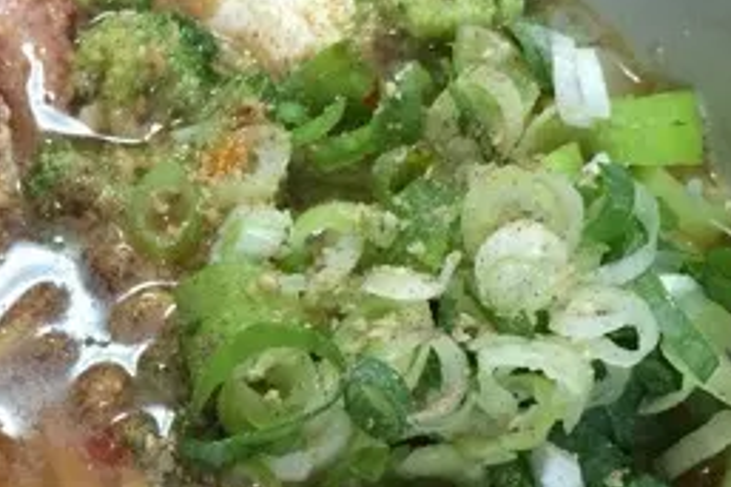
**Depth of the chopped green onion near (254, 348) from the viewer (mm)?**
299

